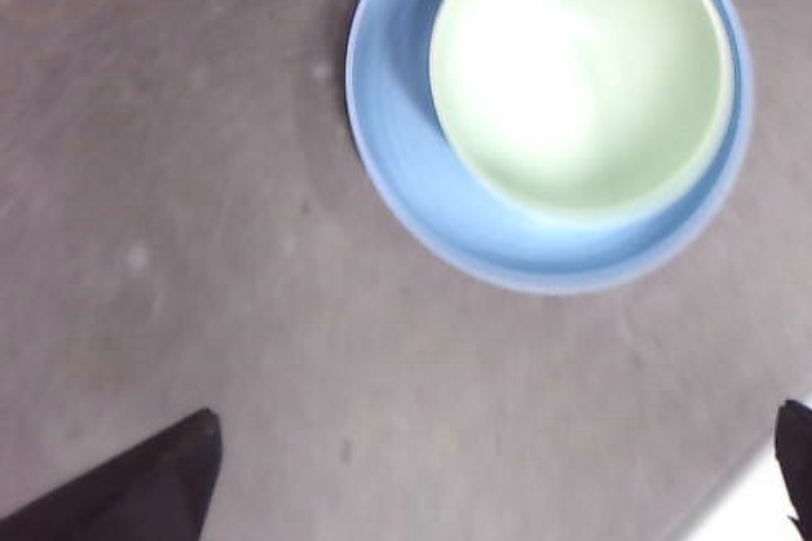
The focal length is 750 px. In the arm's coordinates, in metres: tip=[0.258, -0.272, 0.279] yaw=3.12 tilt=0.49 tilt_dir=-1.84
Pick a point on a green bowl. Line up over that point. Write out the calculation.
Green bowl: at (582, 55)
Going straight down, the gripper lands at: (440, 365)
Gap right in the picture: about 0.074 m
Gap up in the picture: about 0.160 m
Picture right, in the arm's axes = (cos(yaw), sin(yaw)) = (cos(3.12), sin(3.12)) = (-1.000, 0.022)
Picture up, in the arm's axes = (-sin(yaw), cos(yaw)) = (-0.022, -1.000)
Move = gap right * picture right + gap up * picture up = 0.074 * (-1.000, 0.022) + 0.160 * (-0.022, -1.000) = (-0.078, -0.158) m
New position = tip + move = (0.258, -0.272) + (-0.078, -0.158) = (0.180, -0.430) m
Length of the move = sqrt((-0.078)^2 + (-0.158)^2) = 0.176 m
Already lined up (within 0.02 m)? 0.176 >= 0.02, so no
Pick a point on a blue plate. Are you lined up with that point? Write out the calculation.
Blue plate: at (513, 248)
Going straight down, the gripper lands at: (440, 365)
Gap right in the picture: about 0.036 m
Gap up in the picture: about 0.058 m
Picture right, in the arm's axes = (cos(yaw), sin(yaw)) = (cos(3.12), sin(3.12)) = (-1.000, 0.022)
Picture up, in the arm's axes = (-sin(yaw), cos(yaw)) = (-0.022, -1.000)
Move = gap right * picture right + gap up * picture up = 0.036 * (-1.000, 0.022) + 0.058 * (-0.022, -1.000) = (-0.037, -0.057) m
New position = tip + move = (0.258, -0.272) + (-0.037, -0.057) = (0.221, -0.329) m
Length of the move = sqrt((-0.037)^2 + (-0.057)^2) = 0.068 m
Lined up (within 0.02 m)? 0.068 >= 0.02, so no
